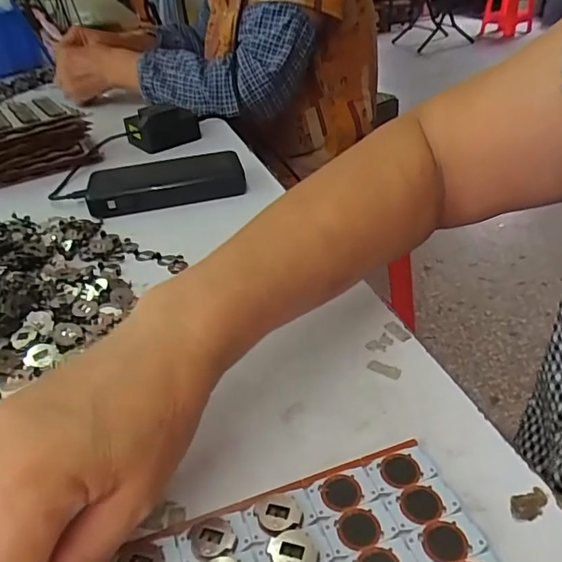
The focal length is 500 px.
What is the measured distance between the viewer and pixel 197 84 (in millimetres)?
707

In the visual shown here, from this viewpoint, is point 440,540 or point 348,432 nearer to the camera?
point 440,540

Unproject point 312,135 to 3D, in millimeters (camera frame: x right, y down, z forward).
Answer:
(54, -251, 864)

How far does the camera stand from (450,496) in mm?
224

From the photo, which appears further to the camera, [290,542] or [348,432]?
[348,432]

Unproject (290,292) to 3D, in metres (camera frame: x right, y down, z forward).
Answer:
(0.005, 0.006, 0.249)

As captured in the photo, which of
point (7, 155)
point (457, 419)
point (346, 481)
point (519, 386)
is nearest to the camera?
point (346, 481)

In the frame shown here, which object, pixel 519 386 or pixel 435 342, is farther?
pixel 435 342

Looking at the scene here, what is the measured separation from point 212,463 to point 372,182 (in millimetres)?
174

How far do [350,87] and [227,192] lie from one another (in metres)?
0.470

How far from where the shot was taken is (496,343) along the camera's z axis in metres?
1.395

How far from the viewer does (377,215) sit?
275mm

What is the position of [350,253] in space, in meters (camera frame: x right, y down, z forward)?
(0.038, -0.015, 0.274)

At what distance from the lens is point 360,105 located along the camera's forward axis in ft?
2.917

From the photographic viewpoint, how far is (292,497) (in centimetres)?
23.0

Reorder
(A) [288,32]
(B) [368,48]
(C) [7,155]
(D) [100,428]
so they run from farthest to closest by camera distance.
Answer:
(B) [368,48] > (A) [288,32] > (C) [7,155] > (D) [100,428]

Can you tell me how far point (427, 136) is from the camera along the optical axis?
0.950ft

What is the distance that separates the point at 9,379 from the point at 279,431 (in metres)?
0.175

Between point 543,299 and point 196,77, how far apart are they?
1.247m

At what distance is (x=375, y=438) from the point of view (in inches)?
10.06

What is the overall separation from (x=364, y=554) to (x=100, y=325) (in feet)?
0.728

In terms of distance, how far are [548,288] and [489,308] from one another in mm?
207

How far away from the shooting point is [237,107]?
703mm
